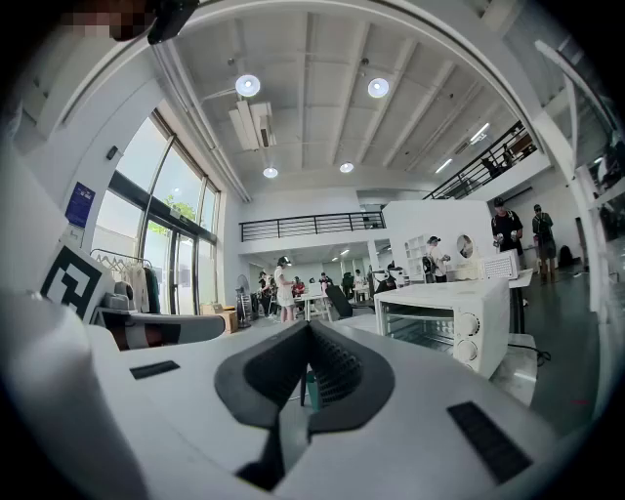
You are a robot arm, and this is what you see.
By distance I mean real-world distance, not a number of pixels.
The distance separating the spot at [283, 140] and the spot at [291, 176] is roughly 181.6 centimetres.
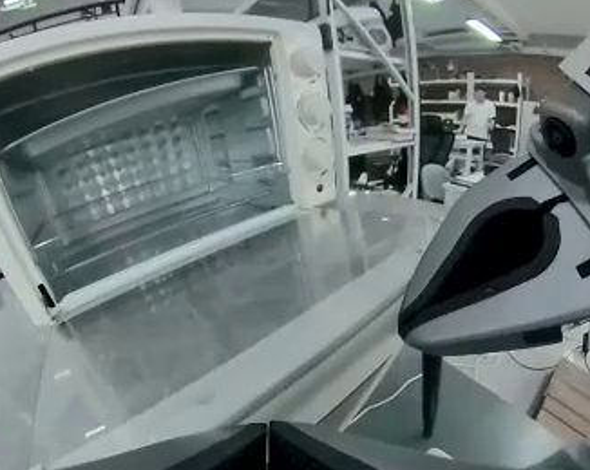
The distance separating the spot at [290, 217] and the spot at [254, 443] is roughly 32.5 centimetres.
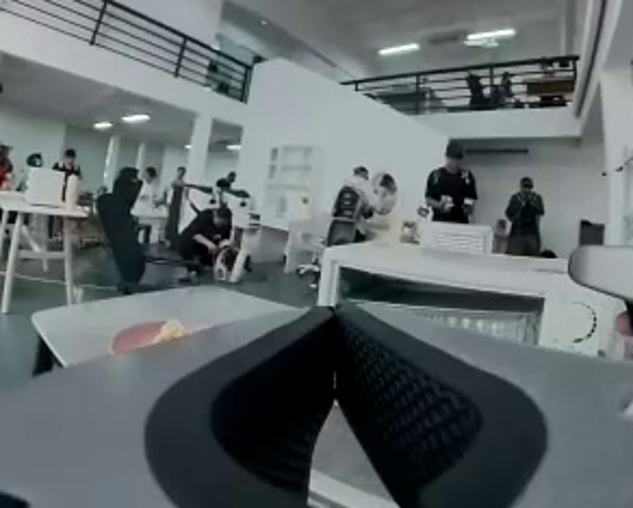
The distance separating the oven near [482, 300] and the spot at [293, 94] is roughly 541.4 centimetres.
